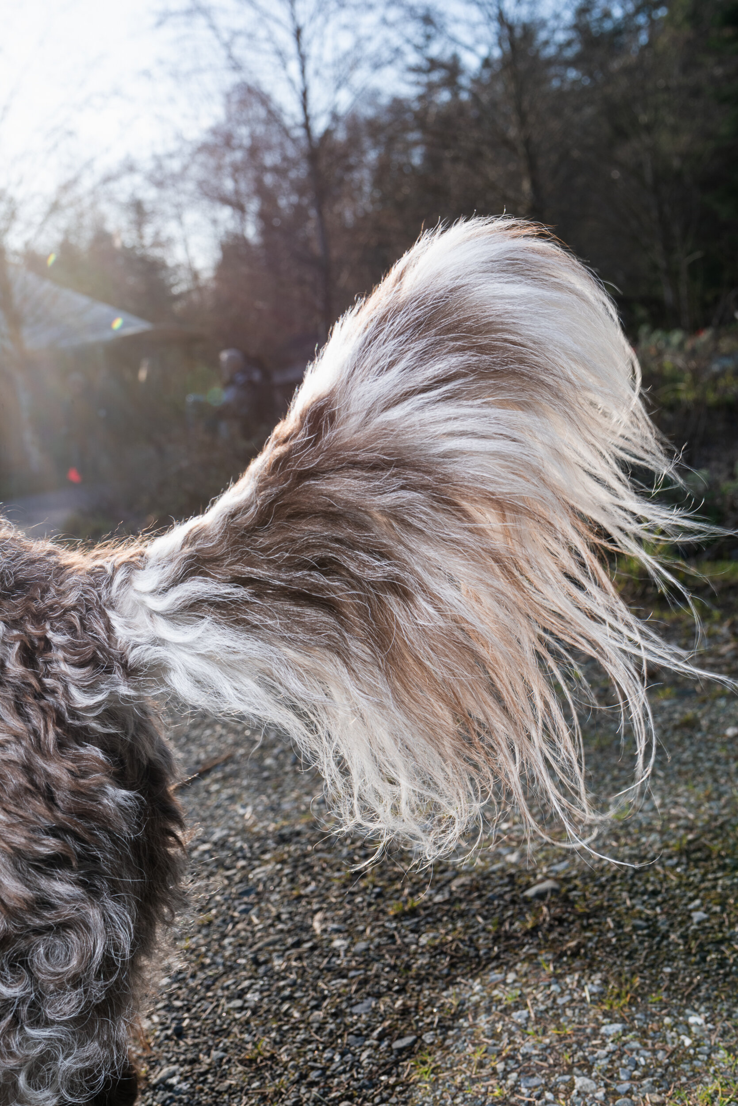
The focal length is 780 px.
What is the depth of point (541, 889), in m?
2.533
